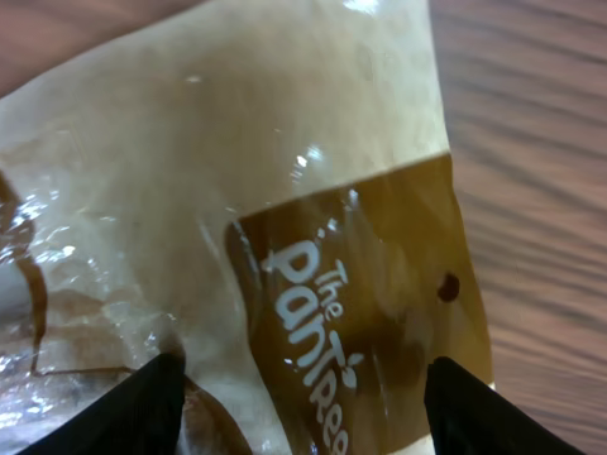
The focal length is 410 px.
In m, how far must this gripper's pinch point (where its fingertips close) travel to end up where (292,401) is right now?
0.017

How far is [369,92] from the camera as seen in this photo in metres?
0.098

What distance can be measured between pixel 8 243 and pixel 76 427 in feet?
0.181

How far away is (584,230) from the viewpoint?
0.116 metres

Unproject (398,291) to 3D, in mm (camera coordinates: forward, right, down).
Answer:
(107, 25, 17)

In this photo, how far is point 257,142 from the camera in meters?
0.097

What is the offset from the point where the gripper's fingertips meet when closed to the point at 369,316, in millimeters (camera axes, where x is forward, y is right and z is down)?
(11, 16, -11)

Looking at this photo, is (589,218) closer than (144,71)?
No

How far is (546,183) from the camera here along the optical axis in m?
0.111

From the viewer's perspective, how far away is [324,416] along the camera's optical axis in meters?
0.108

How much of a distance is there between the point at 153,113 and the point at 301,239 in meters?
0.045

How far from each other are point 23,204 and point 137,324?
3.8 cm

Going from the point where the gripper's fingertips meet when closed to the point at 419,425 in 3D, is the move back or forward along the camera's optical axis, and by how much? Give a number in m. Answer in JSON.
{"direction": "forward", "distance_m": 0.019}

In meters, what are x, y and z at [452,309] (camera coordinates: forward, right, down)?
(0.115, 0.042, 0.023)

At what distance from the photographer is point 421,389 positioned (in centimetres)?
11.3

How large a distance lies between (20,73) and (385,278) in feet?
0.324

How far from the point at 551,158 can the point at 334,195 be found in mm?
61

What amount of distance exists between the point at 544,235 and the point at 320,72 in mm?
77

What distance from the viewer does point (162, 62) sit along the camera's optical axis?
0.302ft

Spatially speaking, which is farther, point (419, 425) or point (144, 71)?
point (419, 425)

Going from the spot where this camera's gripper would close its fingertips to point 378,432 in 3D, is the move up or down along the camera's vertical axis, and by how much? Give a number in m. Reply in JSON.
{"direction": "down", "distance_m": 0.022}

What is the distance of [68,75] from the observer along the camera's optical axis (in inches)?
3.61

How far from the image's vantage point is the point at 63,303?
0.327 feet

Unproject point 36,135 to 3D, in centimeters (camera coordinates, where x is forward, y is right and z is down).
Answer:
(9.2, -6.0, -2.1)
